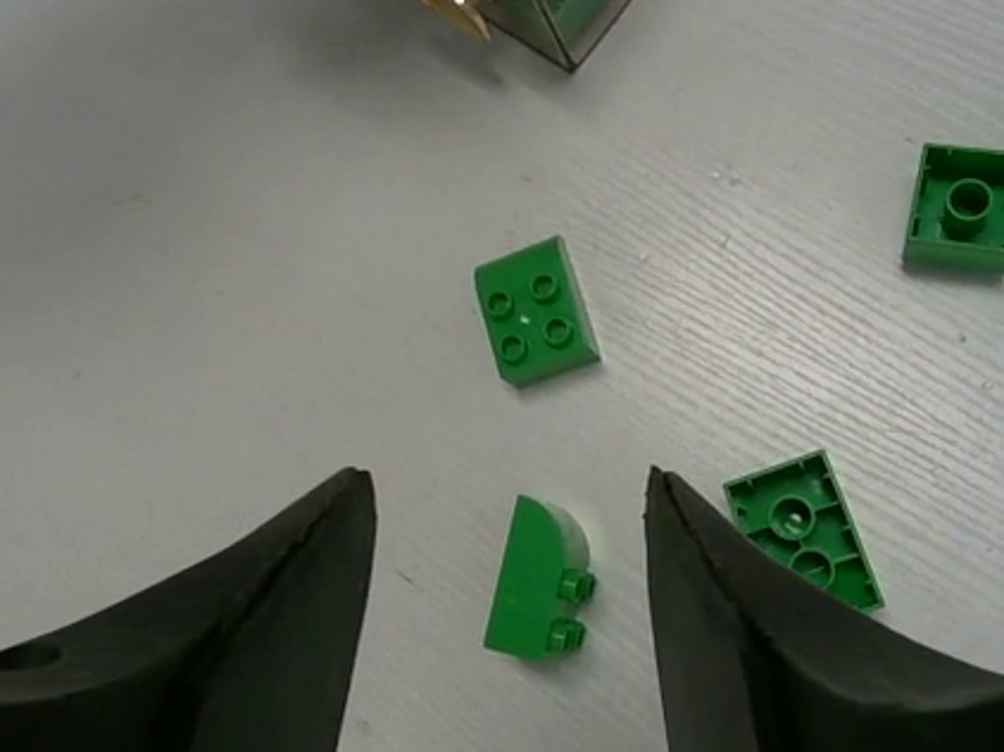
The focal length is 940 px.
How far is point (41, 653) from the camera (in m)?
0.08
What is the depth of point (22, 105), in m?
0.42
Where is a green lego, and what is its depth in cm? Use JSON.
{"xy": [543, 584], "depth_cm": 27.9}
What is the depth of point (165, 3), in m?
0.41
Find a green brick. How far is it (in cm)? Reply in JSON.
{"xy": [971, 196], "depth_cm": 28.1}
